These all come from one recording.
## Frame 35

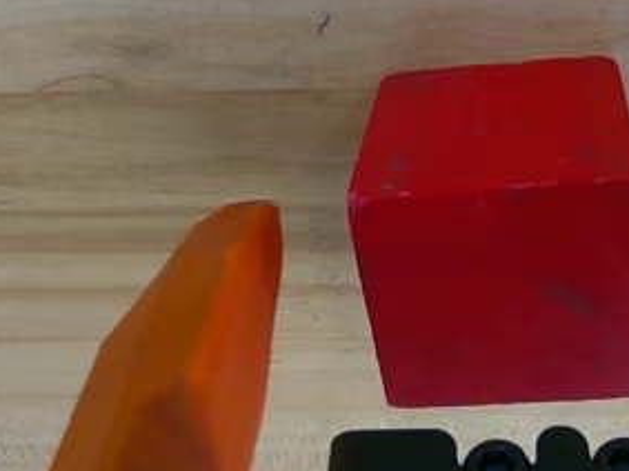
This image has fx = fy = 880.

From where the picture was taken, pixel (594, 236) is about 10.5 cm away.
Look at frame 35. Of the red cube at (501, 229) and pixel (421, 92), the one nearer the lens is the red cube at (501, 229).
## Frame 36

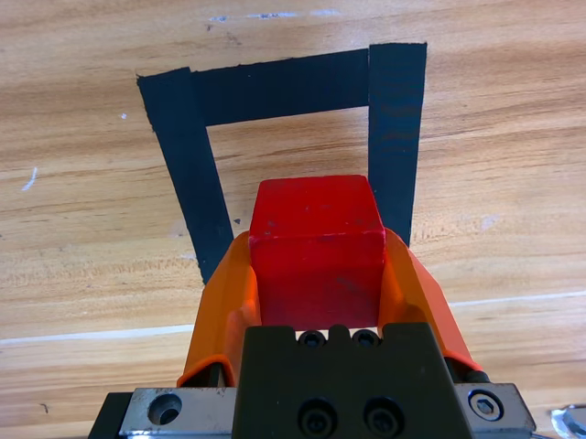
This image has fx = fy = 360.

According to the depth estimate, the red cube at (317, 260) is 10.9 cm from the camera.
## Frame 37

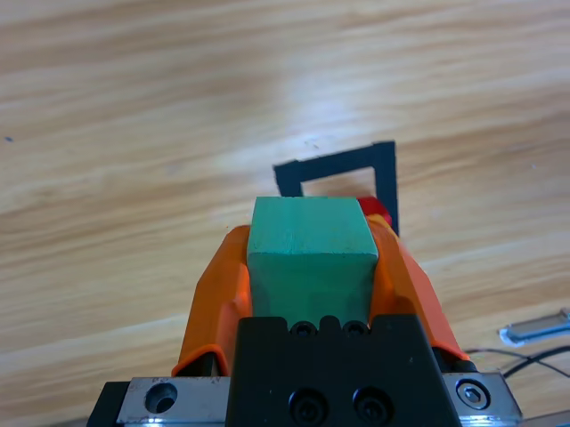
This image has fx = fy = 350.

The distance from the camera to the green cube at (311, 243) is 11.3 cm.
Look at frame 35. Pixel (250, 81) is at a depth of 15.6 cm.
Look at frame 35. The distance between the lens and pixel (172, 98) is 16.1 cm.
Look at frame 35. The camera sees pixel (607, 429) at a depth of 18.9 cm.
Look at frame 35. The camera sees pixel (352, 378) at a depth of 19.4 cm.
